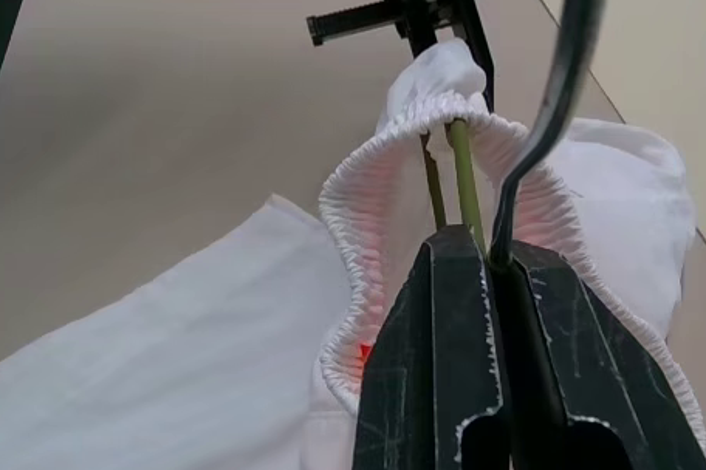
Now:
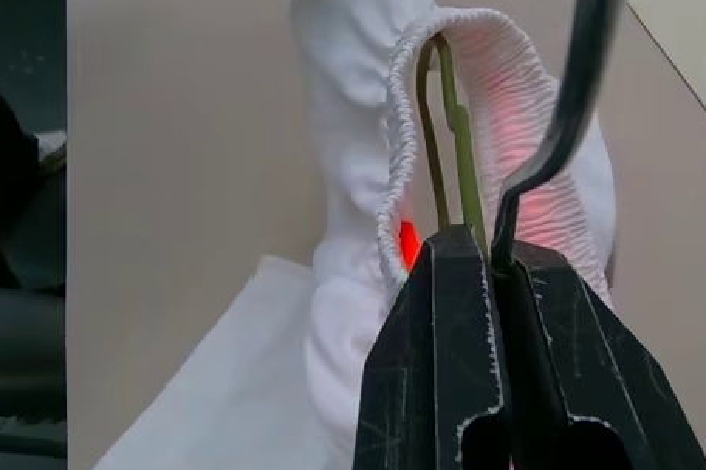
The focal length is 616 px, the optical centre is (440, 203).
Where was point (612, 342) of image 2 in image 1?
on the gripper
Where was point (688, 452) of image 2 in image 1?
on the gripper
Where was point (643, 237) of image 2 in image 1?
hidden
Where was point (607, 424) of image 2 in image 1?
on the gripper
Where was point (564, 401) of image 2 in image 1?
on the gripper
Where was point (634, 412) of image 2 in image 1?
on the gripper
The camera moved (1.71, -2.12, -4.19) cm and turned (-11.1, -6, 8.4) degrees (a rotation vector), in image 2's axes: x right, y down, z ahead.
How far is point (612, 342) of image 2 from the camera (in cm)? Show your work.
In image 1: it moves with the camera, so can't triangulate
Depth ≈ 6.6 cm
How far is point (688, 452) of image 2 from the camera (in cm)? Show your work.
In image 1: it moves with the camera, so can't triangulate
Depth ≈ 5.8 cm
